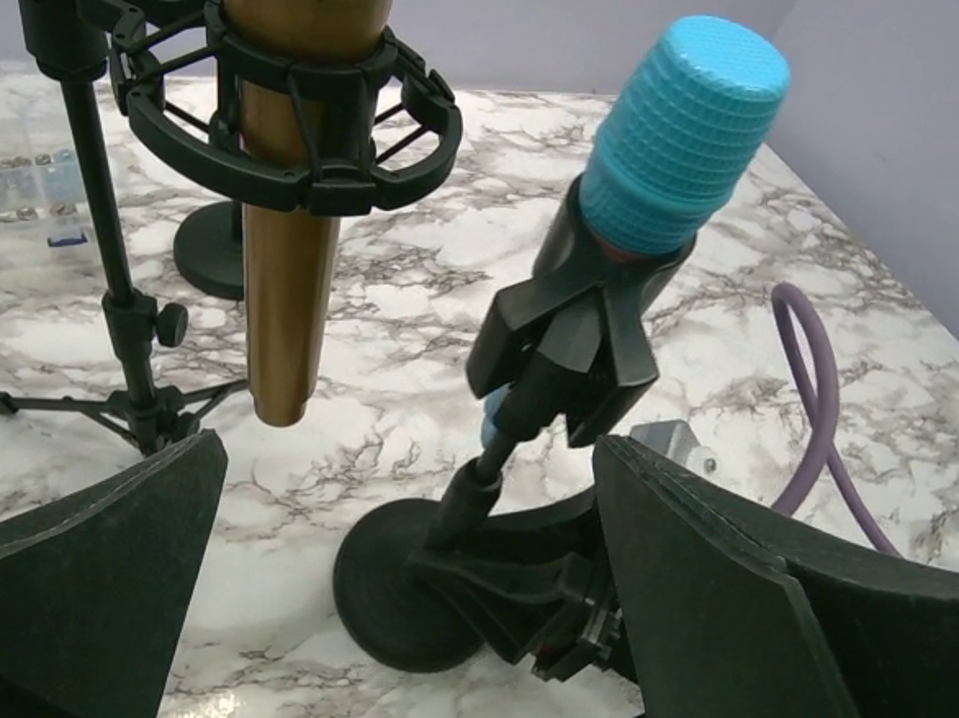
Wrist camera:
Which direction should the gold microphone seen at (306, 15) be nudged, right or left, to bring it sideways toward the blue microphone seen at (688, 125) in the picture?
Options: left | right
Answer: right
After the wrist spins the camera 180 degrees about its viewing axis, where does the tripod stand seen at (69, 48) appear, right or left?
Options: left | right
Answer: right
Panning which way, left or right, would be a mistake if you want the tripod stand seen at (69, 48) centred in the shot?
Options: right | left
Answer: right
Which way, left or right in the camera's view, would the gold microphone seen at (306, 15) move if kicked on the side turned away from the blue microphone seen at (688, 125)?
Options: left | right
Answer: right
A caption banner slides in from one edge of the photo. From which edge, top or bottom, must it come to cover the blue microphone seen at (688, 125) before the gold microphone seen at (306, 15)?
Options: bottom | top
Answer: bottom
